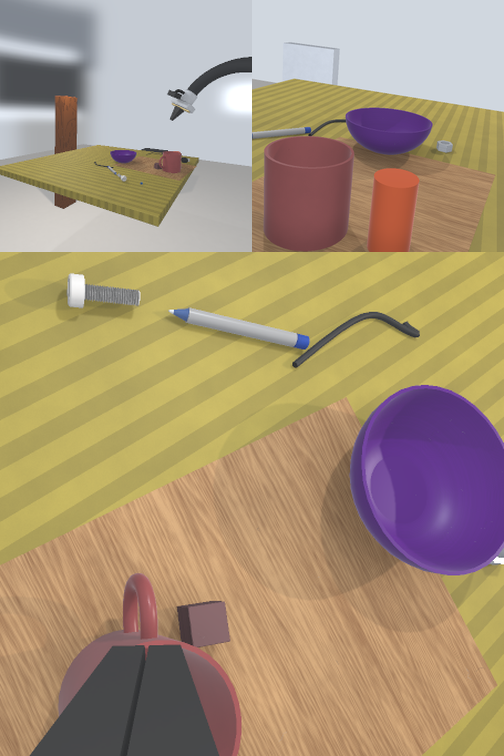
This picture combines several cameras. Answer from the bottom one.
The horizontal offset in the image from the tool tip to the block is 1.6 centimetres to the right.
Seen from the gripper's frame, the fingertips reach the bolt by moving 6.2 centimetres to the left, 8.6 centimetres up and 31.8 centimetres forward.
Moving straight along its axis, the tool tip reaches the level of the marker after 35.1 centimetres.
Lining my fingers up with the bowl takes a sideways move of 22.7 centimetres to the right.
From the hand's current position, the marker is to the right.
